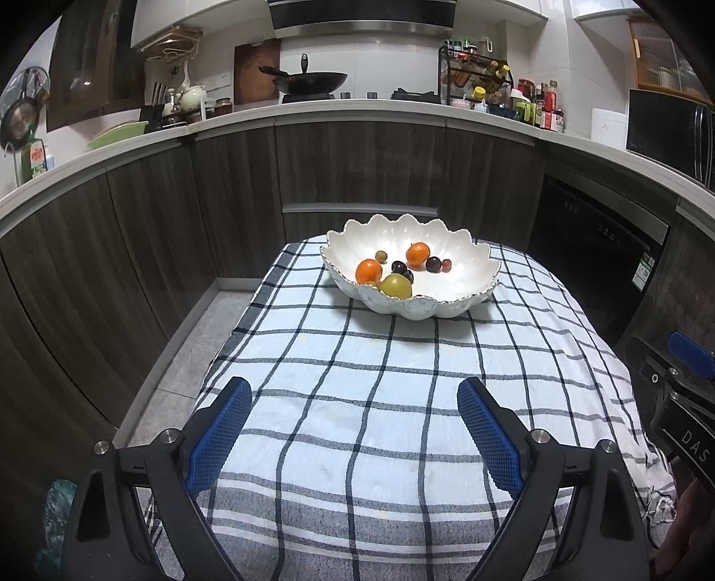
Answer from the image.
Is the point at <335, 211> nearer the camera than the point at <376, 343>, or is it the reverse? The point at <376, 343>.
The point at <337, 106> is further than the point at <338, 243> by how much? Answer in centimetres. 25.6 centimeters.
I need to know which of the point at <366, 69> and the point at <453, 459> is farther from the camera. The point at <366, 69>.
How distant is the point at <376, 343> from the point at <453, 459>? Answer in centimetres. 17.5 centimeters.
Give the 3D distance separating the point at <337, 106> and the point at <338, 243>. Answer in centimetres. 59.5 centimeters.
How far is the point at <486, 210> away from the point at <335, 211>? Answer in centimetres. 57.6 centimeters.
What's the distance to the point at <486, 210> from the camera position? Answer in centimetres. 91.6 centimeters.
